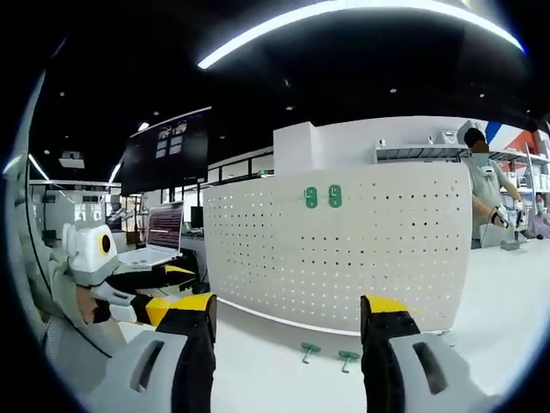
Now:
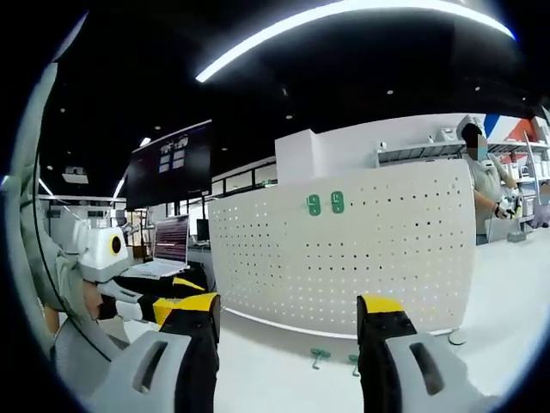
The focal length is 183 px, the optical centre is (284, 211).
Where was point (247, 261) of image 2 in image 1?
[240, 251]
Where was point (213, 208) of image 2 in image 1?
[208, 196]
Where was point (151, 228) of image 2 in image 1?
[145, 214]
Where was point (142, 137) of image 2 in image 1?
[140, 121]
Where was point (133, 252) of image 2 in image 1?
[127, 238]
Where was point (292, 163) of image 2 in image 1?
[290, 155]
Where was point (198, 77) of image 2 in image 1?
[200, 64]
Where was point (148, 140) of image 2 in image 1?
[146, 125]
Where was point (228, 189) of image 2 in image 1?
[224, 177]
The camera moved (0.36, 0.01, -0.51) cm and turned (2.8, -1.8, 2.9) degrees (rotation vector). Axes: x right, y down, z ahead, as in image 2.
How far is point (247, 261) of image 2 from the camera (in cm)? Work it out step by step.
Same point in image 1: (240, 251)
Lens distortion: small
Without the rotation = (240, 251) rotated by (-2.8, 1.8, -2.9) degrees = (248, 262)
Disparity in x = 248 - 247 = 1 px, too small to triangulate
Depth ≈ 47.9 cm
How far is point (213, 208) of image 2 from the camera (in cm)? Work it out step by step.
Same point in image 1: (208, 196)
Lens distortion: small
Without the rotation = (208, 196) rotated by (-2.8, 1.8, -2.9) degrees = (214, 209)
Disparity in x = 214 - 213 = 1 px, too small to triangulate
Depth ≈ 55.5 cm
